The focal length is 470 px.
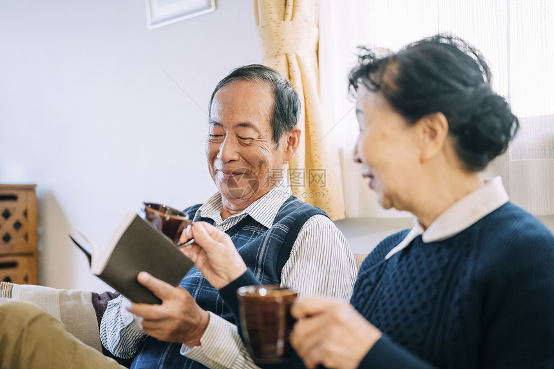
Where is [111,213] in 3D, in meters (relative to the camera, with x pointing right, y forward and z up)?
(-0.97, 2.73, -0.17)

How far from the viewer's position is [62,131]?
2.97 metres

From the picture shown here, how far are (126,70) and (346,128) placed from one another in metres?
1.49

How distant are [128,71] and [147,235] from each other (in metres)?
1.99

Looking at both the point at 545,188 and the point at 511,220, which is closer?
the point at 511,220

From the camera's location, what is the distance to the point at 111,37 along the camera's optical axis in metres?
2.71

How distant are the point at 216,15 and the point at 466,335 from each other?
198 centimetres

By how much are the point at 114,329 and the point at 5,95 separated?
2.66 m

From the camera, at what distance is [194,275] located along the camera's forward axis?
1307mm

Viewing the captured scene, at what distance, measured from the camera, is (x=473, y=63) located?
0.79 m

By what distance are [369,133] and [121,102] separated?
85.5 inches

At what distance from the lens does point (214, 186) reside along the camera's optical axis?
232cm

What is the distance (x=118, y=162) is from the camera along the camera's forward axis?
2.70m

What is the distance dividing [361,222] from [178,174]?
3.61ft

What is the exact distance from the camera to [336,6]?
5.96 feet

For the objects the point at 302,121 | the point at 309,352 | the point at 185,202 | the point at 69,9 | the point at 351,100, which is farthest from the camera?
the point at 69,9

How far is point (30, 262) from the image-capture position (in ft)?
9.55

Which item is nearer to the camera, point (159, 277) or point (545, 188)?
point (159, 277)

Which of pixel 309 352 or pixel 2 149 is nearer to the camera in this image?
pixel 309 352

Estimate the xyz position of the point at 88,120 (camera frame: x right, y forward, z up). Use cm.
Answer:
(-114, 283, 39)

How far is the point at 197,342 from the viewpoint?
3.45 ft

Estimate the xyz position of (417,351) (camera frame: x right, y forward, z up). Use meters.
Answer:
(0.23, 0.77, -0.27)

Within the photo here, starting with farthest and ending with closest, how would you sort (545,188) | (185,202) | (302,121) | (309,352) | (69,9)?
(69,9) → (185,202) → (302,121) → (545,188) → (309,352)
